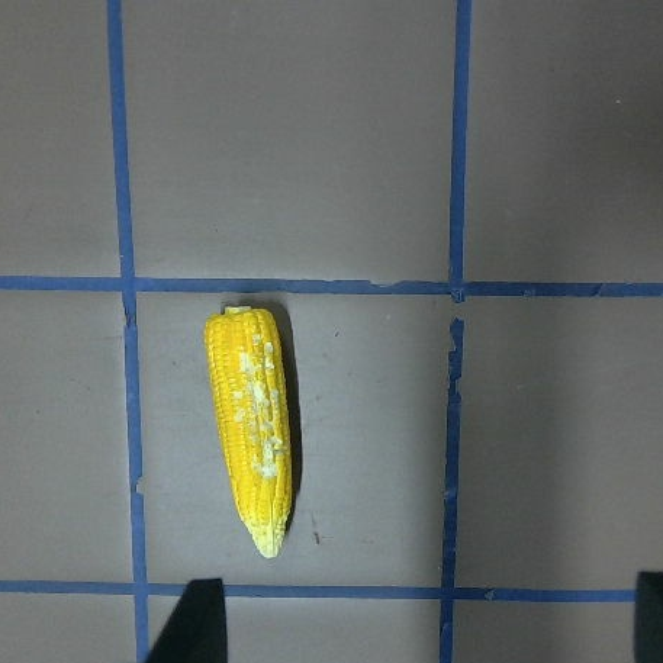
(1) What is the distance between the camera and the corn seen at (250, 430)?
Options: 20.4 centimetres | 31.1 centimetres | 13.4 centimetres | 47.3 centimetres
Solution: 47.3 centimetres
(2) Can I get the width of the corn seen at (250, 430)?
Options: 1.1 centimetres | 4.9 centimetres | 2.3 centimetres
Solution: 4.9 centimetres
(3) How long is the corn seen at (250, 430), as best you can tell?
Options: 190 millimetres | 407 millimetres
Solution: 190 millimetres
